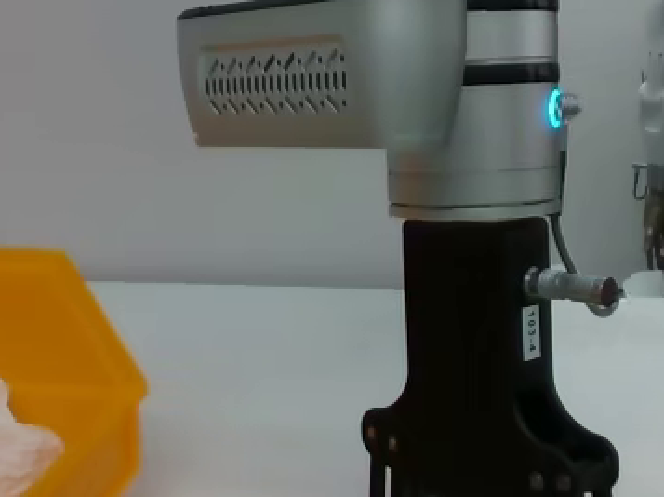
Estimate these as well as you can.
camera to the spot at (555,123) distance pls
(Unit: mm)
347
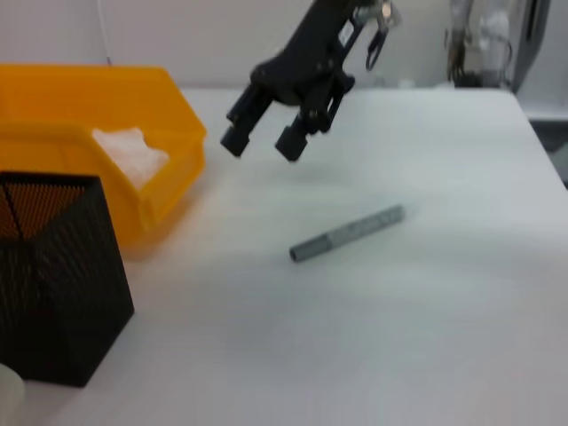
camera to the spot at (562,113) distance pls
(Unit: mm)
2017
